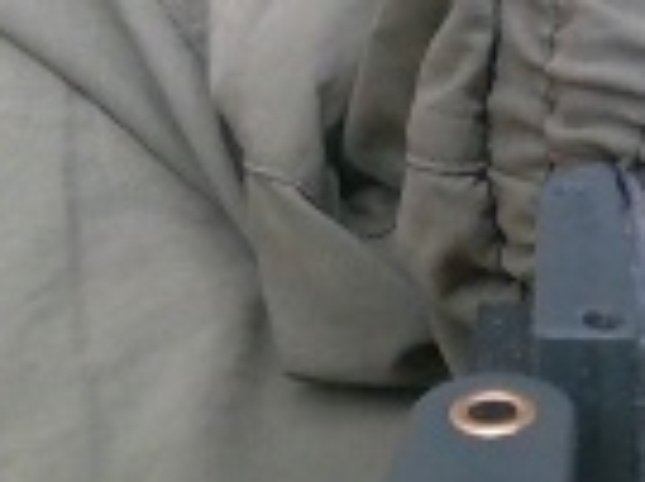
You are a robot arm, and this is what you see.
**Question:** Could you check which is nearer to the camera, the surface at [11, 83] or the surface at [532, 107]?
**Answer:** The surface at [532, 107]

**Question:** Could you check which is nearer to the camera, the surface at [183, 112] or the surface at [413, 317]?
**Answer:** The surface at [413, 317]

**Question:** Estimate depth: the surface at [255, 336]. In millimetres, please. A rough figure will do.
**Answer:** 185 mm

**Question:** i need the depth for the surface at [78, 11]
In millimetres, please. A rough figure will do.
**Answer:** 210 mm

**Question:** Would you say the surface at [222, 183] sits under 80 mm away from the camera?
**Answer:** No

